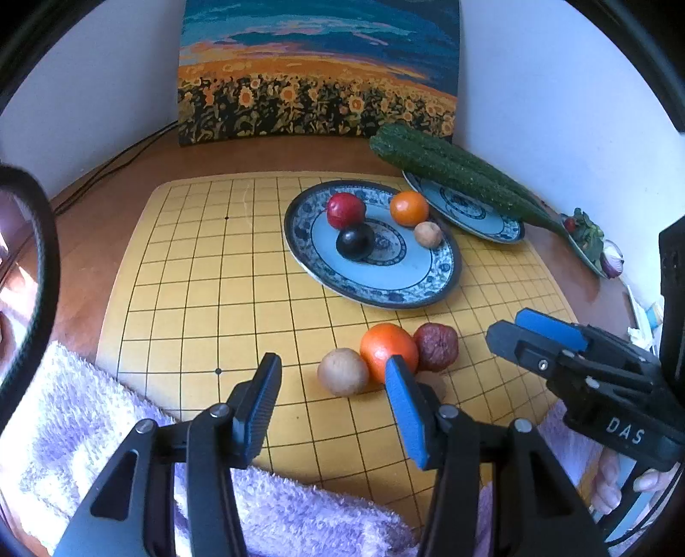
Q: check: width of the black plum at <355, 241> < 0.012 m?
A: No.
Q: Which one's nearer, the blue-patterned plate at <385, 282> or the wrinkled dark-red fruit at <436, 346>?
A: The wrinkled dark-red fruit is the nearer one.
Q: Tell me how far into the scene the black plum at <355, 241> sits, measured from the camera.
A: I'd say 18.1 cm.
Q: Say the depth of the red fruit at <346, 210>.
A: The camera is 19.4 cm from the red fruit at <346, 210>.
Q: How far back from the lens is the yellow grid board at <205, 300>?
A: Estimated at 16.2 cm.
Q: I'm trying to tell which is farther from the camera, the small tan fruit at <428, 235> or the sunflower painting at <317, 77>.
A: The more distant is the sunflower painting.
